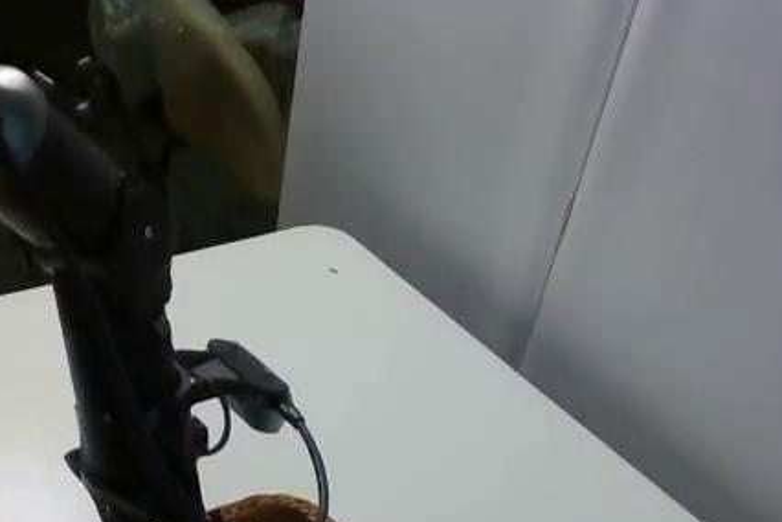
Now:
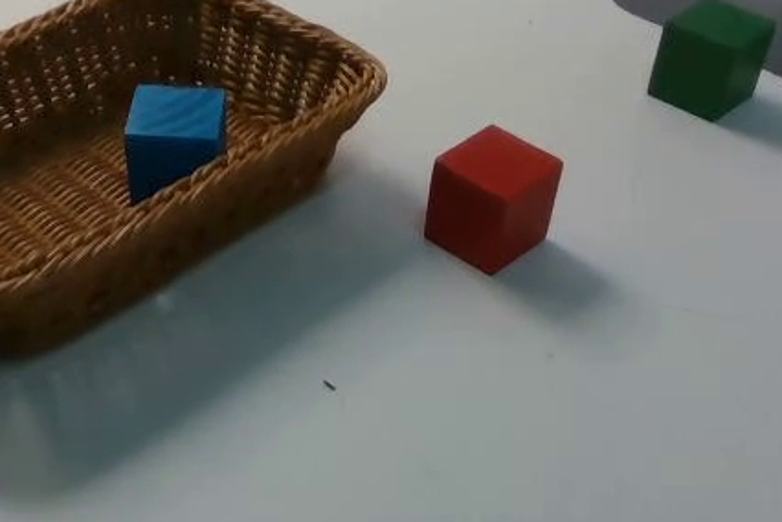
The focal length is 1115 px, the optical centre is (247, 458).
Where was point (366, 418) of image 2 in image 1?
out of view
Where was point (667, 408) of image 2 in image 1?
out of view
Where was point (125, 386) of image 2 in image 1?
out of view
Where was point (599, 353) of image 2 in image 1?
out of view
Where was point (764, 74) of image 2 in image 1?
out of view
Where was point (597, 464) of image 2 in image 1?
out of view
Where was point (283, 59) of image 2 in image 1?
out of view
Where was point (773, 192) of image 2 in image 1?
out of view
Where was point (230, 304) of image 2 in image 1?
out of view
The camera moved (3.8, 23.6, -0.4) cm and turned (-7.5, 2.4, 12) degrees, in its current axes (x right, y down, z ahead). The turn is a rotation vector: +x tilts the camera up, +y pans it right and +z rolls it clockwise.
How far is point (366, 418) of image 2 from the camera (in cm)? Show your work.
Match in image 1: out of view, so can't triangulate
Depth ≈ 53.3 cm
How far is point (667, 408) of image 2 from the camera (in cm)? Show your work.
Match in image 1: out of view, so can't triangulate
Depth ≈ 53.5 cm
